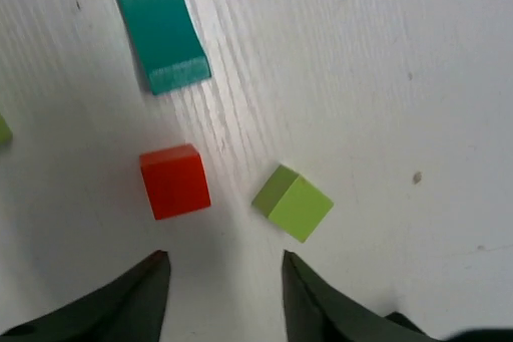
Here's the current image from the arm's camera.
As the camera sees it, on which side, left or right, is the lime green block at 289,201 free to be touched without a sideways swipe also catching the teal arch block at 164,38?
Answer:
Right
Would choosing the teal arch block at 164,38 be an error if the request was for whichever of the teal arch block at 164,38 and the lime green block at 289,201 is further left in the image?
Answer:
No
